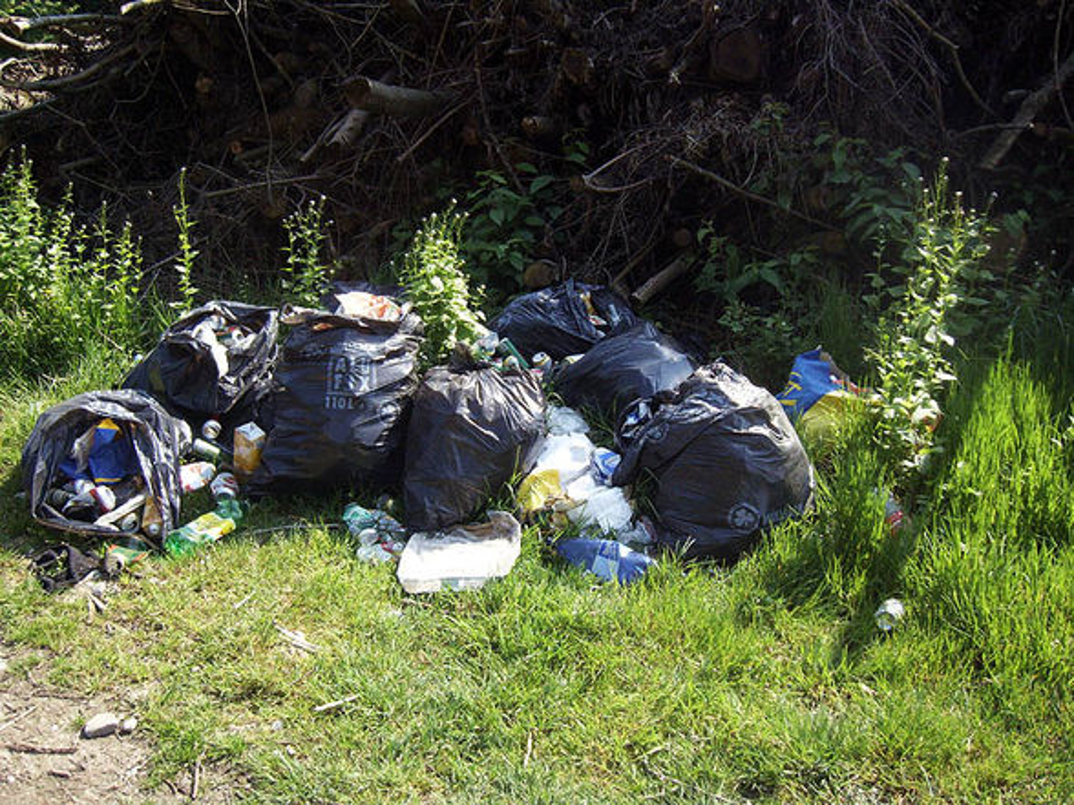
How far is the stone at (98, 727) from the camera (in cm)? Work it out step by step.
Edge pixels: (81, 727), (119, 722)
Actual size: about 10.8 cm
Size in the image = sqrt((119 - 81)^2 + (727 - 722)^2) = 38 px
Focal length: about 910 px
Depth = focal length * actual size / size in the image = 910 * 10.8 / 38 = 258.6 cm
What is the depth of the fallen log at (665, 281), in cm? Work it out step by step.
Edge pixels: (632, 302), (695, 255)
Actual size: about 40.4 cm
Size in the image = sqrt((695 - 632)^2 + (302 - 255)^2) = 79 px
Depth = focal length * actual size / size in the image = 910 * 40.4 / 79 = 465.4 cm
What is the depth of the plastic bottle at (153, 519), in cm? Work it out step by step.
Edge pixels: (152, 497), (152, 538)
Actual size: about 14.9 cm
Size in the image = 538 - 497 = 41 px
Depth = focal length * actual size / size in the image = 910 * 14.9 / 41 = 330.7 cm
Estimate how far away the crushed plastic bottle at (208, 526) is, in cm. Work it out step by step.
Edge pixels: (166, 551), (241, 504)
Actual size: about 32.5 cm
Size in the image = sqrt((241 - 166)^2 + (551 - 504)^2) = 89 px
Depth = focal length * actual size / size in the image = 910 * 32.5 / 89 = 332.3 cm
